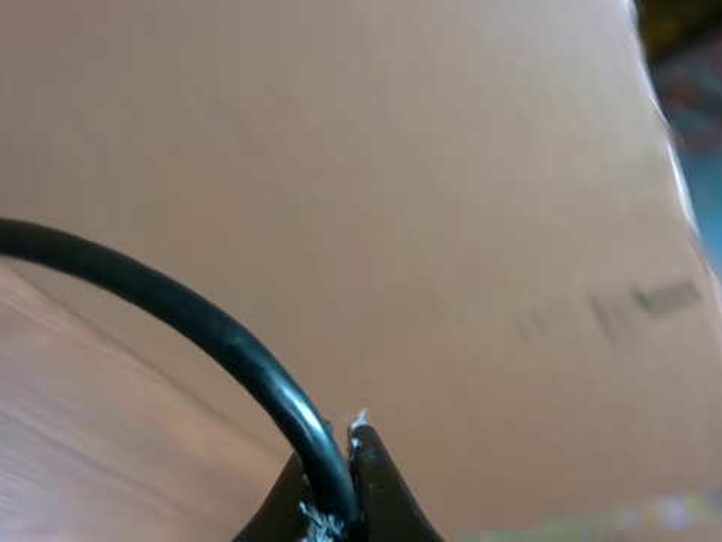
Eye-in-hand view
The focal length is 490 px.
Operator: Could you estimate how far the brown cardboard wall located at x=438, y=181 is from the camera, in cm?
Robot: ~55.1 cm
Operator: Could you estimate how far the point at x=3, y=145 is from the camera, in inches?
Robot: ~20.5 in
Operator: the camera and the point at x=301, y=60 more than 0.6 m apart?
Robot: No
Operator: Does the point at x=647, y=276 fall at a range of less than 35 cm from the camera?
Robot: No
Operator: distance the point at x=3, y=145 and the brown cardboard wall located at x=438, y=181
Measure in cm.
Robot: ~48.0 cm
